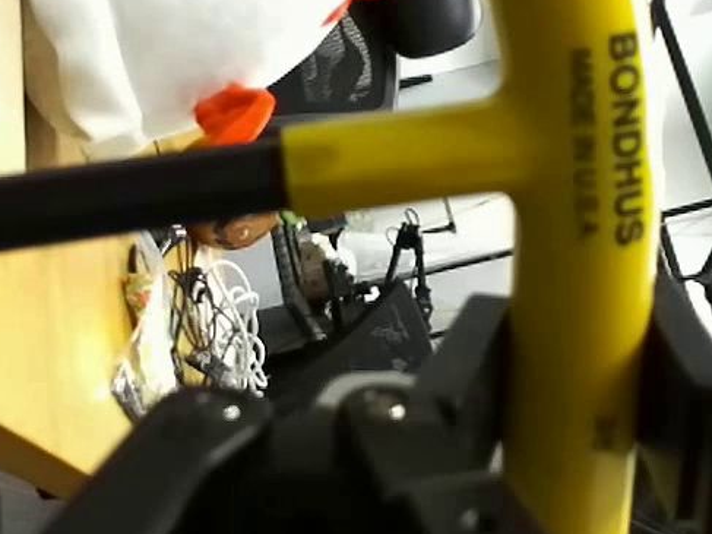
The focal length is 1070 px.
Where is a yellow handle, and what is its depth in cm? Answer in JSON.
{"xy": [548, 144], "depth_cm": 12.2}
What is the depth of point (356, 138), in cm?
12.6
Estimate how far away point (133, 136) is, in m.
0.604
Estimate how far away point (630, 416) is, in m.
0.142
